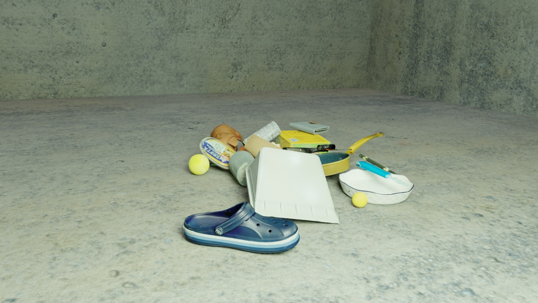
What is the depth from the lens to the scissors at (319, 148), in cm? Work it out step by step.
Edges: (283, 148), (347, 149)
Physical size across the view ≈ 18.4 cm
Apparent size = √((347 − 283)² + (149 − 148)²) = 64 px
Focal length ≈ 390 px
Depth = focal length × physical size ÷ apparent size = 390 × 18.4 ÷ 64 = 112.1 cm
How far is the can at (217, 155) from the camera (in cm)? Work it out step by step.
Edges: (200, 142), (229, 160)
Physical size across the view ≈ 11.1 cm
Apparent size = √((229 − 200)² + (160 − 142)²) = 34 px
Depth = focal length × physical size ÷ apparent size = 390 × 11.1 ÷ 34 = 127.3 cm
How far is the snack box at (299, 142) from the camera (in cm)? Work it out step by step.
Edges: (276, 137), (327, 145)
Physical size across the view ≈ 19.9 cm
Apparent size = √((327 − 276)² + (145 − 137)²) = 52 px
Depth = focal length × physical size ÷ apparent size = 390 × 19.9 ÷ 52 = 149.2 cm
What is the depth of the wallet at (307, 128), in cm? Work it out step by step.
Edges: (290, 122), (326, 131)
Physical size across the view ≈ 14.8 cm
Apparent size = √((326 − 290)² + (131 − 122)²) = 37 px
Depth = focal length × physical size ÷ apparent size = 390 × 14.8 ÷ 37 = 156.0 cm
